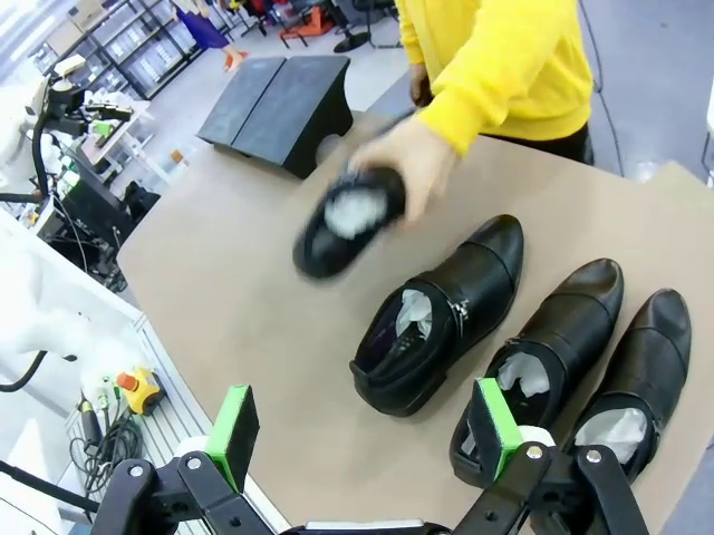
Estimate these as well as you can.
Prompt: The point at column 456, row 269 and the point at column 83, row 293: which of them is farther from the lens?
Response: the point at column 83, row 293

Prompt: What's the camera depth reading for the point at column 250, row 91? Round it.
Response: roughly 0.86 meters

Prompt: please estimate depth for the point at column 164, row 396
Round it.
Response: roughly 0.80 meters

